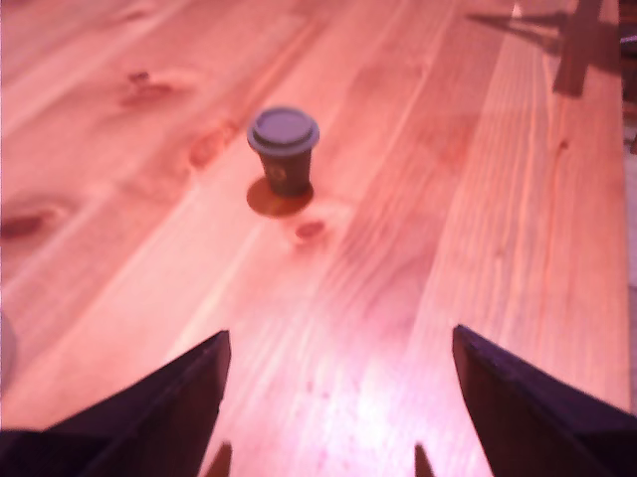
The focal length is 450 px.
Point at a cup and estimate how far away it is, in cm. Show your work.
Position in the image: (282, 134)
Endpoints: (272, 190), (288, 107)
Apparent size = √((288 − 272)² + (190 − 107)²) = 85 px
Actual size ≈ 4.5 cm
Depth = focal length × actual size / apparent size = 450 × 4.5 / 85 = 23.8 cm
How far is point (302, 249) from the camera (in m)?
0.225
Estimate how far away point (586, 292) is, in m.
0.206
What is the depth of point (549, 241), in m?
0.226
